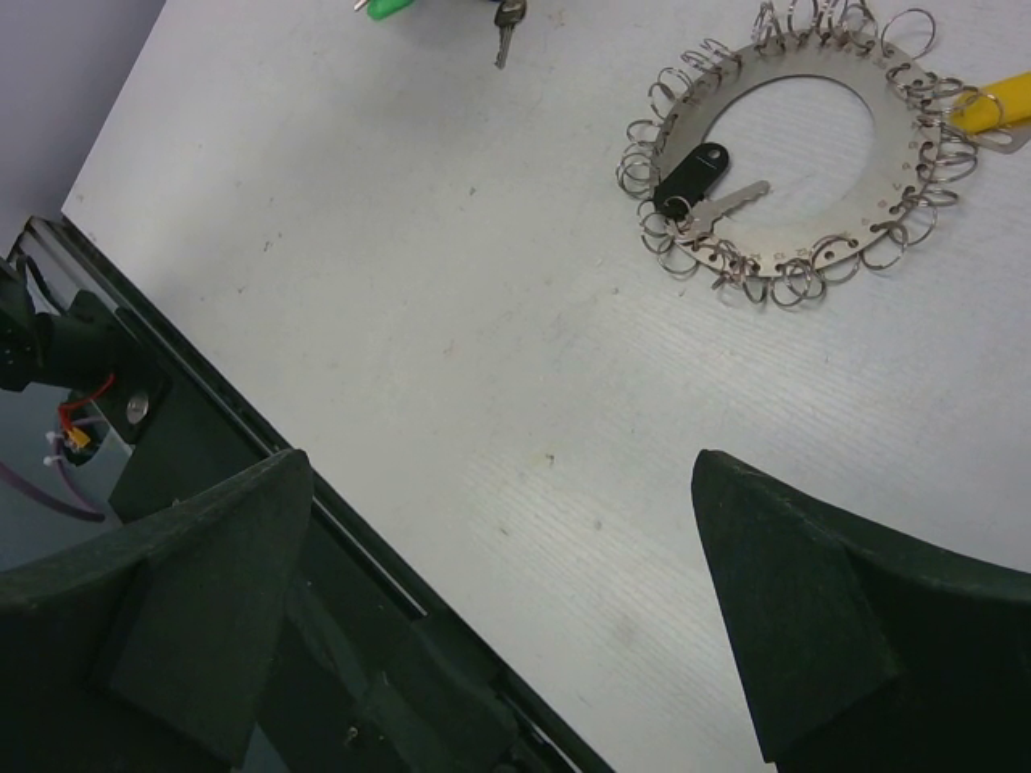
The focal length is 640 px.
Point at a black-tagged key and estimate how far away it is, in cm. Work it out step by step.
Position in the image: (706, 161)
Endpoints: (661, 212), (721, 147)
Apparent size = √((721 - 661)² + (212 - 147)²) = 88 px
Physical size ≈ 4.8 cm
Distance from the camera = focal length × physical size / apparent size = 640 × 4.8 / 88 = 34.9 cm
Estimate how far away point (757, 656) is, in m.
0.111
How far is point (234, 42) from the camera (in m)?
0.607
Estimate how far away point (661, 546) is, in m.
0.320
